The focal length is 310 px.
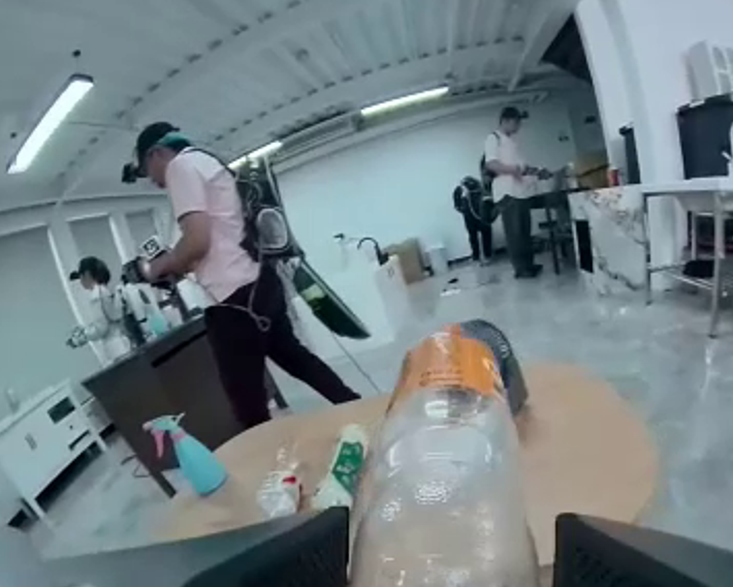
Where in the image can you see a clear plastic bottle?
(424, 573)

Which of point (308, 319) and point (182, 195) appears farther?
point (308, 319)

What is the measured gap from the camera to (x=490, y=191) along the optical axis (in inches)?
128.31

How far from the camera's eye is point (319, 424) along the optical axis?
72.0 cm

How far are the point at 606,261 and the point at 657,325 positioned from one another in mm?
758

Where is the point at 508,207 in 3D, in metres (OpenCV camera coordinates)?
(1.423, -0.945, 3.048)

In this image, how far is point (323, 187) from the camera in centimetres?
550.2

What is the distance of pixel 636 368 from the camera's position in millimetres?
1018

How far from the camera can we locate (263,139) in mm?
4614

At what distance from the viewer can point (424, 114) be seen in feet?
15.546

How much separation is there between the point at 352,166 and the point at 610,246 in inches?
170.49

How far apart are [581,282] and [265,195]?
259.1 centimetres

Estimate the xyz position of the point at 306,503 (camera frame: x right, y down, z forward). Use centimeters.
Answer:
(-12.0, 34.5, 46.6)

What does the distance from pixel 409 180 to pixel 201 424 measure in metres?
4.721

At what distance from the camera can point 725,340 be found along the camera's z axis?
0.888 m

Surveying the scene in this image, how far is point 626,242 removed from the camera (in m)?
1.797

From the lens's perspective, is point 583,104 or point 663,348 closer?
point 663,348

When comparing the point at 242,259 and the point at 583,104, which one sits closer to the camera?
the point at 242,259
